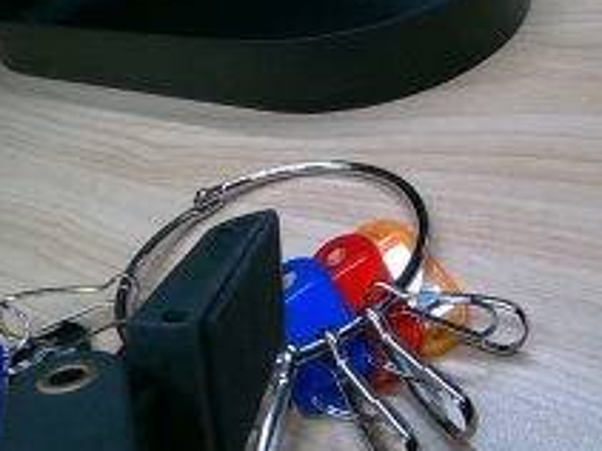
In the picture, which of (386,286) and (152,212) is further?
(152,212)

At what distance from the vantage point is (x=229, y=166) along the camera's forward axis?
8.79 inches

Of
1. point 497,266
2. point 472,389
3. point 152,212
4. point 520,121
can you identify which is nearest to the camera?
point 472,389

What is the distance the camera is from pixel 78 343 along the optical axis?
179mm

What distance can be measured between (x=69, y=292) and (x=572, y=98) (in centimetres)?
17.1

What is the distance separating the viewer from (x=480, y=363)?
0.457ft

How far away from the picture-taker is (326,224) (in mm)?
189

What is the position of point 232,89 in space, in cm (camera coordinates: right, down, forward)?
(-2.5, -5.1, 24.4)

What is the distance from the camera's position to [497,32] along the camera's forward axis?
225mm

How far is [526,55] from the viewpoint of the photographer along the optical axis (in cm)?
22.2

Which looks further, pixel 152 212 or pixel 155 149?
pixel 155 149

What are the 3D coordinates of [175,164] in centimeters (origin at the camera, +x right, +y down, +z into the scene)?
(-4.4, -2.2, 23.5)

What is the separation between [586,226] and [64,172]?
0.620 ft

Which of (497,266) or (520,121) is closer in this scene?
(497,266)

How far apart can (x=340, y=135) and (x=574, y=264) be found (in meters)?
0.097

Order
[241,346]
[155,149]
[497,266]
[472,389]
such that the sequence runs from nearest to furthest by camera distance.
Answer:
[241,346], [472,389], [497,266], [155,149]

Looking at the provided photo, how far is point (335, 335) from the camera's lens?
0.141m

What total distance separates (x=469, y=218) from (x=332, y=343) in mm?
60

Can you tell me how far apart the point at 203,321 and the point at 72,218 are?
168 mm

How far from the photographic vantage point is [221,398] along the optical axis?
0.075 metres

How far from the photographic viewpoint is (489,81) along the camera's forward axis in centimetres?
21.8

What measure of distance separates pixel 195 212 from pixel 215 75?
0.065m

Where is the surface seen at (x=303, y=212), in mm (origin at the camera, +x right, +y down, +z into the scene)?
(2, -4, 195)
